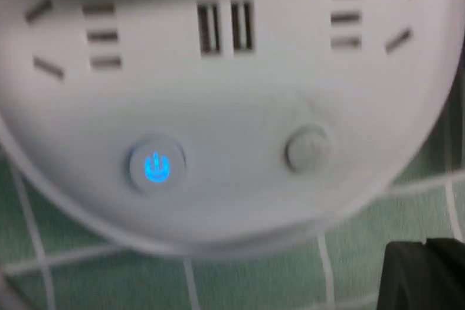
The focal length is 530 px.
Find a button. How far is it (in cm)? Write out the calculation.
Position in the image: (156, 159)
Edge pixels: (129, 169), (184, 159)
Span in the image = sqrt((184 - 129)**2 + (169 - 159)**2) = 56 px
Real span ~ 1.5 cm
Distance from the camera = focal length * real span / span in the image = 530 * 1.5 / 56 = 14.2 cm
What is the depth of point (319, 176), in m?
0.15
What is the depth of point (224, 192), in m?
0.15
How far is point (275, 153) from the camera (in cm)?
14.9
